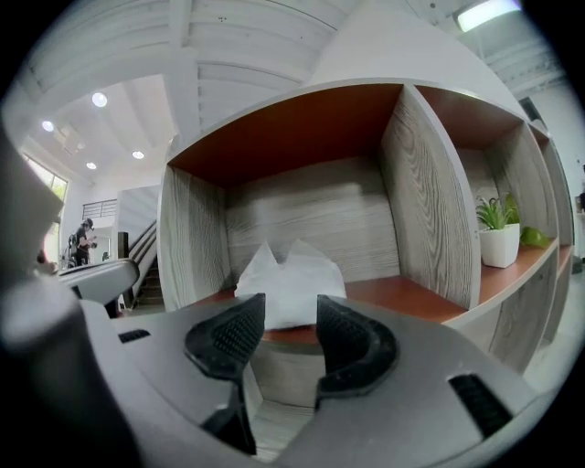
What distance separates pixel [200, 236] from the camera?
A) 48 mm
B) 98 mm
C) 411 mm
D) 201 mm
D)
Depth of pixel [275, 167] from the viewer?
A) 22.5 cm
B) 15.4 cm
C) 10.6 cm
A)
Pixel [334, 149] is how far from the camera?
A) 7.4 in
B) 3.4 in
A)
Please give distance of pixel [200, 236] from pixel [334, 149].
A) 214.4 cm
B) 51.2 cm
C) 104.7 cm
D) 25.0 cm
D)
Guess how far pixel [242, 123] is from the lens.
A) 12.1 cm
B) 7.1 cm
A)
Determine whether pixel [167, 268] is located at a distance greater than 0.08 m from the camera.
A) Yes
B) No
A)
